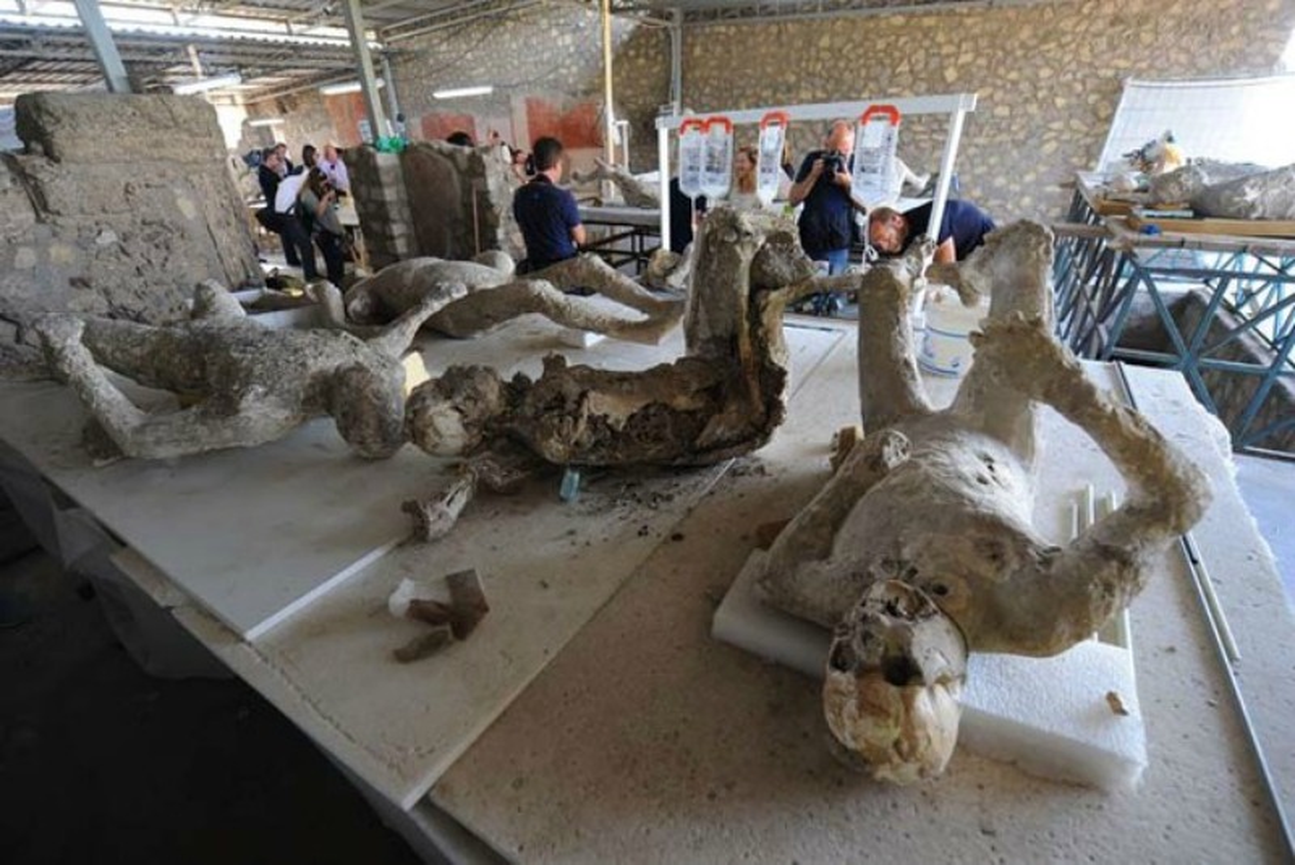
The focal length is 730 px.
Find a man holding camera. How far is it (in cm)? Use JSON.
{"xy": [827, 204], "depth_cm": 296.1}
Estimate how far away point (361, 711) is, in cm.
107.7
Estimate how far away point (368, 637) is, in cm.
121.3
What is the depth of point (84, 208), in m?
2.490
